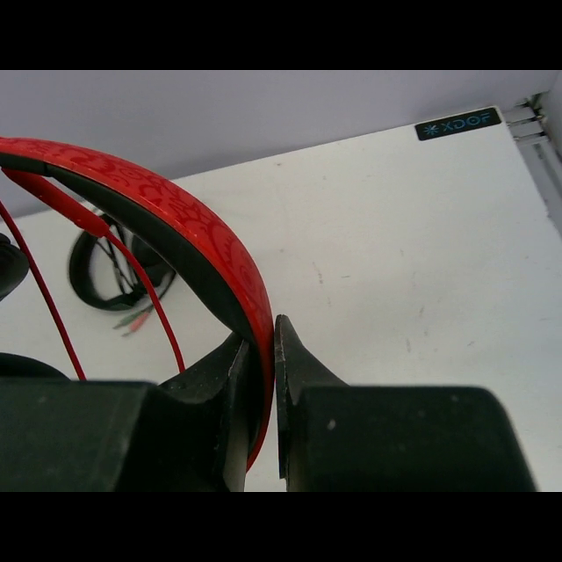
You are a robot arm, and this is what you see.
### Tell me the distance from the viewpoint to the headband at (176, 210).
0.101 meters.

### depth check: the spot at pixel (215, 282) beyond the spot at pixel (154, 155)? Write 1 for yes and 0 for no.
0

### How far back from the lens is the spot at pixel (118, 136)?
0.519 meters.

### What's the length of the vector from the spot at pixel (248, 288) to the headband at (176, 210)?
0.032 meters.

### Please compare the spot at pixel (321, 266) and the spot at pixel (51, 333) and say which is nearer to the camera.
The spot at pixel (321, 266).

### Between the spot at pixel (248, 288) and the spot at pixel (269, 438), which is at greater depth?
The spot at pixel (269, 438).

